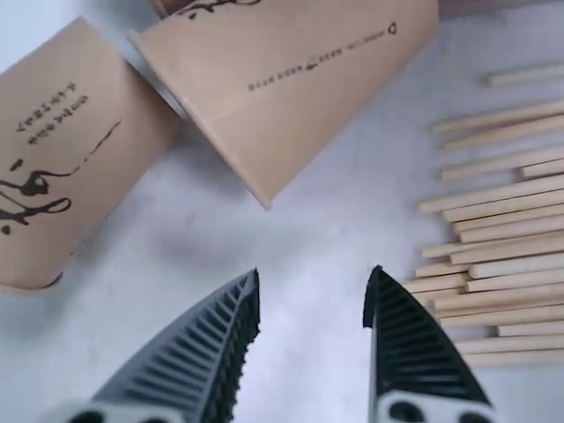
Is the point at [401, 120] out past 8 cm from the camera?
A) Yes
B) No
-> A
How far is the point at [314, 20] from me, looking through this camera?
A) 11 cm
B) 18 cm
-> A
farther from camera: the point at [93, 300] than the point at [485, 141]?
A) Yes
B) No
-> A
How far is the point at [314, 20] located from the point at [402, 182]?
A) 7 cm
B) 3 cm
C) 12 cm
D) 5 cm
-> A
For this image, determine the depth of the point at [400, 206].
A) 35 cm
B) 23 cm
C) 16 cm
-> C
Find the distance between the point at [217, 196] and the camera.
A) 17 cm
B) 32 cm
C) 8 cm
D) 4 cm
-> A
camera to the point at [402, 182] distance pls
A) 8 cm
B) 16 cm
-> B
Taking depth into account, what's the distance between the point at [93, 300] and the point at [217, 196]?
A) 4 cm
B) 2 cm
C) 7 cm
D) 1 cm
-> C
